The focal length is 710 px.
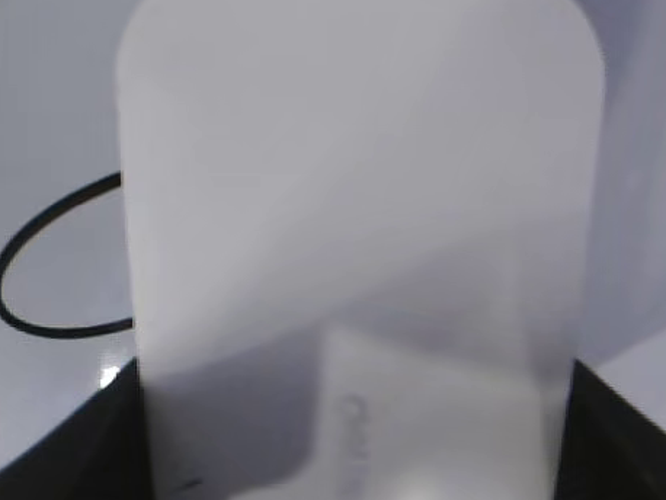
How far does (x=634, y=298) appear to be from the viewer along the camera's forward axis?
5.27 inches

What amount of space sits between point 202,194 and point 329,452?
4.2 centimetres

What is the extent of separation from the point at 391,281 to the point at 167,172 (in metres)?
0.032

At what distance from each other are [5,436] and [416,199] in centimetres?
11.8

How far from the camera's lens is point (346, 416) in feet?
0.333

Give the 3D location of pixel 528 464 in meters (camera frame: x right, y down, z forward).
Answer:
(0.028, 0.031, 0.103)

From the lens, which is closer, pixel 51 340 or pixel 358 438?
pixel 358 438

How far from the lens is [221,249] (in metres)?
0.095

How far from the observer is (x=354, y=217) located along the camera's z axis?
0.092 meters

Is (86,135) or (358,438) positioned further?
(86,135)

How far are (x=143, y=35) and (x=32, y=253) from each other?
0.231 feet

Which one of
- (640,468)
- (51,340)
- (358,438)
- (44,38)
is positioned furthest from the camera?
(51,340)

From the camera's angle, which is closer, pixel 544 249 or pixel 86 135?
pixel 544 249

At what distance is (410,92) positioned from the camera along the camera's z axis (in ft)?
0.286

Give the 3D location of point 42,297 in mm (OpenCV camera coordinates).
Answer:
(-58, 9, 145)

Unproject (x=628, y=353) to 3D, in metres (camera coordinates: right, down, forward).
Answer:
(0.058, 0.020, 0.139)

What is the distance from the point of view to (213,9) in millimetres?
86

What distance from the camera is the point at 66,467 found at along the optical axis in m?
0.084

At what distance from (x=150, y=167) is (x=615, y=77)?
0.254 feet

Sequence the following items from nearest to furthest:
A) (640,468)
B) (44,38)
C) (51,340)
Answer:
(640,468), (44,38), (51,340)

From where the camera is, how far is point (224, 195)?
9.2 cm

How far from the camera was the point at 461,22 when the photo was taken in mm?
84
